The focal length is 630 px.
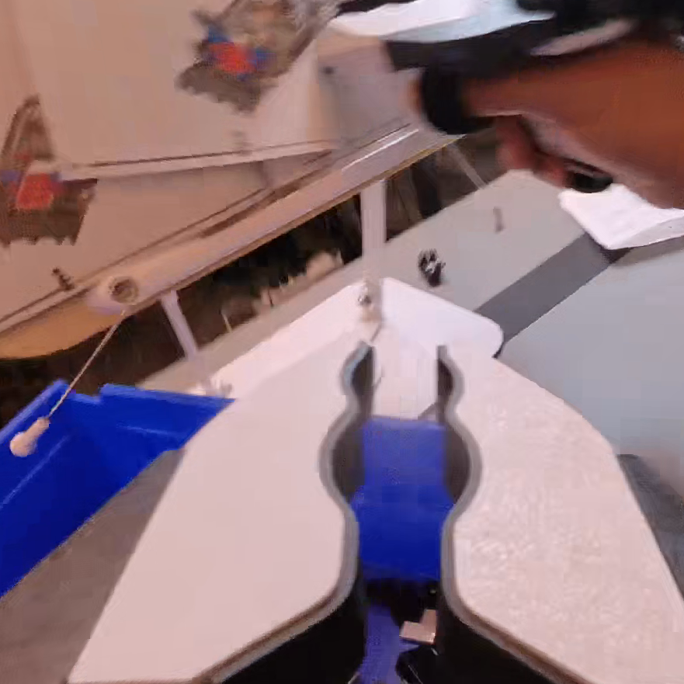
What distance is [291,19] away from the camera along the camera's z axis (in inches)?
12.05

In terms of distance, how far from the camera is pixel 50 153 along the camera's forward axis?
0.275 metres

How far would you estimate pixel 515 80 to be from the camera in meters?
0.254

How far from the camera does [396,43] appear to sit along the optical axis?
0.849ft

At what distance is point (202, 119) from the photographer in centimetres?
29.4

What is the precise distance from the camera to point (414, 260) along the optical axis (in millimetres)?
556

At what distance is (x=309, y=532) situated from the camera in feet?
0.259

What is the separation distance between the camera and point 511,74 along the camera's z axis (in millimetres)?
254

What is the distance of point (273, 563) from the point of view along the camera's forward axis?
0.075 meters
